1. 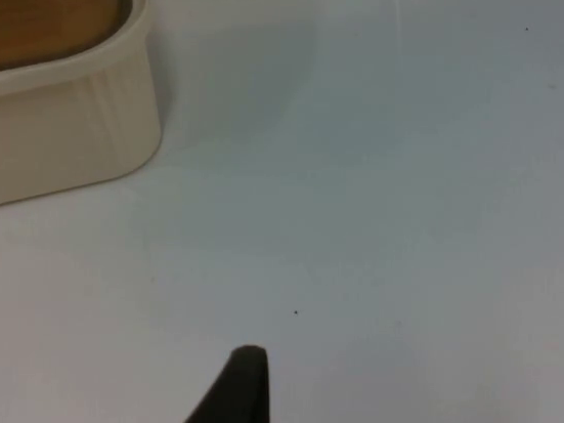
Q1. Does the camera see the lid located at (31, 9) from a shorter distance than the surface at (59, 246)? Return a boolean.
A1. True

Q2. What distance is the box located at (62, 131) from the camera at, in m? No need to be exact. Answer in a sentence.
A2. In camera coordinates, the box located at (62, 131) has a depth of 0.47 m.

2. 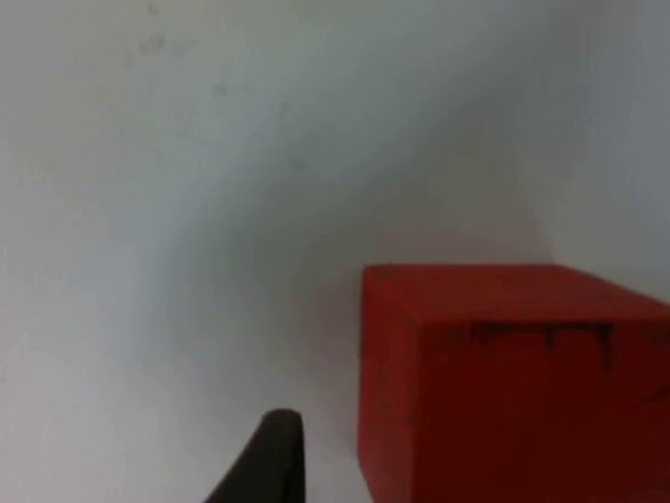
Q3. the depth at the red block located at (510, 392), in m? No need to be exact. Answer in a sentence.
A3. From where the picture was taken, the red block located at (510, 392) is about 0.11 m away.

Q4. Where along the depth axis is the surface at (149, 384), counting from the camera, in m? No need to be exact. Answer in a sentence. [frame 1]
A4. The surface at (149, 384) lies at roughly 0.41 m from the camera.

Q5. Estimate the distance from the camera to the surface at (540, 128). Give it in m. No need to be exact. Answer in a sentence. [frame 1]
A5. The estimated depth of the surface at (540, 128) from the camera is 0.55 m.

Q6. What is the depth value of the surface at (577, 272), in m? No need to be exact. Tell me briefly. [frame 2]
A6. The surface at (577, 272) is at a depth of 0.16 m.

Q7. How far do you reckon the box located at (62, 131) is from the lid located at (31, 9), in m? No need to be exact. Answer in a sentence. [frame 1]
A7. The box located at (62, 131) and the lid located at (31, 9) sit about 0.09 m from each other.

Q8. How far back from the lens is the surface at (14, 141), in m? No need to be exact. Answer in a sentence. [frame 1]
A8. In camera coordinates, the surface at (14, 141) has a depth of 0.47 m.

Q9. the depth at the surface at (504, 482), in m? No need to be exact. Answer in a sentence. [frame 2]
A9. Measured from the camera, the surface at (504, 482) is 0.11 m away.

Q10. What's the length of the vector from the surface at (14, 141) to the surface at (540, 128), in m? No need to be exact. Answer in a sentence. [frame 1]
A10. The straight-line distance between the surface at (14, 141) and the surface at (540, 128) is 0.43 m.

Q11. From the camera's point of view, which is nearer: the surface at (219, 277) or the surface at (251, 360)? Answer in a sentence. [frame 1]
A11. Between the surface at (219, 277) and the surface at (251, 360), the one that comes first in depth is the surface at (251, 360).

